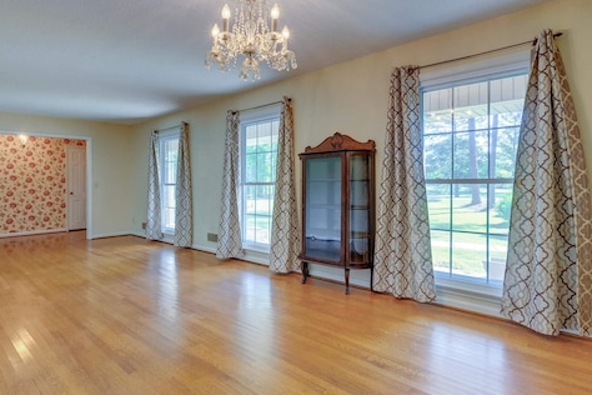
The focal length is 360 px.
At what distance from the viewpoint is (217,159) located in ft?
19.0

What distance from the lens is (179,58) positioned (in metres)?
3.71

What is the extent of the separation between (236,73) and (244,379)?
11.2 feet

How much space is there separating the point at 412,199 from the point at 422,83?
1126mm

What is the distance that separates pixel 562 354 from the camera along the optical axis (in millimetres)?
2583

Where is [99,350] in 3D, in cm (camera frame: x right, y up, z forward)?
(-138, -107, 251)

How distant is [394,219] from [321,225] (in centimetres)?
91

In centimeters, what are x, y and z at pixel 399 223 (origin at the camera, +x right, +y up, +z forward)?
(99, -24, 362)

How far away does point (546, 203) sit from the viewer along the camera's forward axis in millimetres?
2770

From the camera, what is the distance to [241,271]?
4801 millimetres

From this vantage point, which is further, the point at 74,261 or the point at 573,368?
the point at 74,261

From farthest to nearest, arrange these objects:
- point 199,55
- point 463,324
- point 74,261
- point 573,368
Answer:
point 74,261 → point 199,55 → point 463,324 → point 573,368

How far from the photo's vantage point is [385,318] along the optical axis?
3207 mm

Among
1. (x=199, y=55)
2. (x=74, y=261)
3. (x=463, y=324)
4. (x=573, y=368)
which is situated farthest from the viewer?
(x=74, y=261)

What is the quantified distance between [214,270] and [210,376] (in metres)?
2.69

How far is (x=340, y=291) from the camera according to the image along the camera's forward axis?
3961 mm

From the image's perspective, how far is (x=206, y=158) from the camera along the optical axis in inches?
237

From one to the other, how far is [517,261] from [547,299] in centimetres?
32

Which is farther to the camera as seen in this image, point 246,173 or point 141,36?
point 246,173

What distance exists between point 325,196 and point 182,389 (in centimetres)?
260

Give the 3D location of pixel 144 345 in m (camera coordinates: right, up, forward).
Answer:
(-1.10, -1.06, 2.61)

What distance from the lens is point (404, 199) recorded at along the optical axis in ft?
11.9

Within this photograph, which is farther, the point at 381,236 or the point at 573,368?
the point at 381,236
